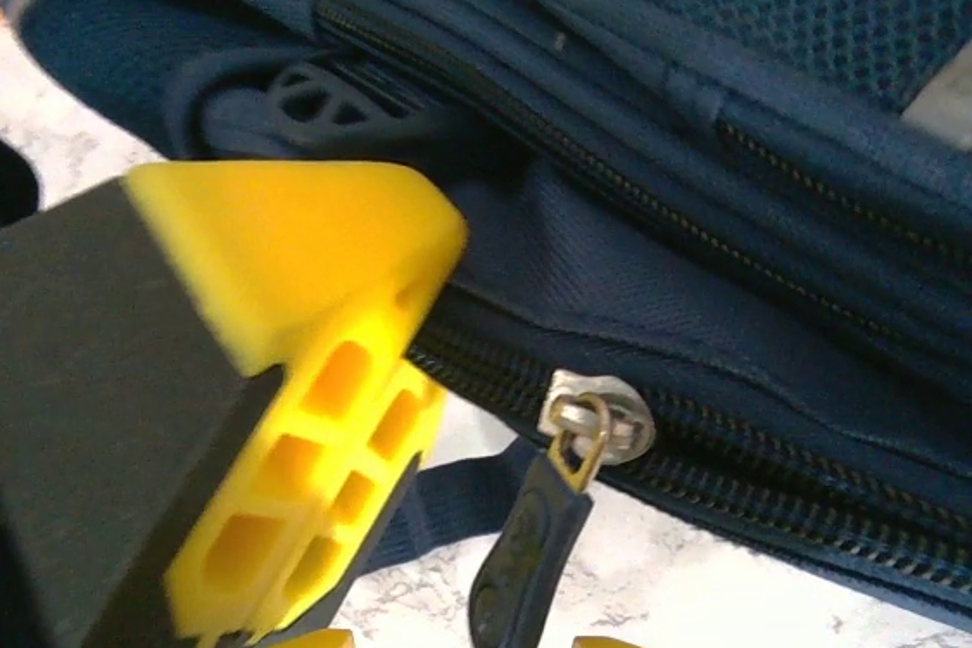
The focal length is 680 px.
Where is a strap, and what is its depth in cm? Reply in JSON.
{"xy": [463, 500], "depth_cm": 20.2}
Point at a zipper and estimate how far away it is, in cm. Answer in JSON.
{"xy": [347, 21], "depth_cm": 11.2}
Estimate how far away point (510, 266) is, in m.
0.091
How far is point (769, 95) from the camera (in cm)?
7.5
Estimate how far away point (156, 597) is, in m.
0.070
